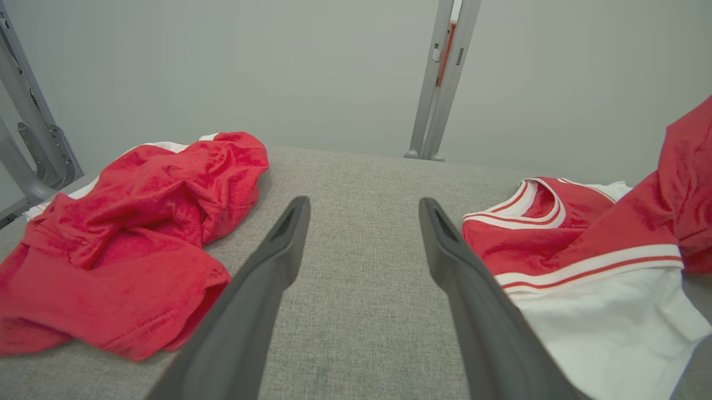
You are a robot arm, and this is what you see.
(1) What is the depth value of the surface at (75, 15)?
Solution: That's 56.2 centimeters.
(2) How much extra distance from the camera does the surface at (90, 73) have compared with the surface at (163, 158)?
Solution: Roughly 38.0 centimeters farther from the camera.
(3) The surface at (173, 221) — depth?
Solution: The camera is 21.6 centimeters from the surface at (173, 221).
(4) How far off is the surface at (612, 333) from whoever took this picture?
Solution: I'd say 18.9 centimeters.
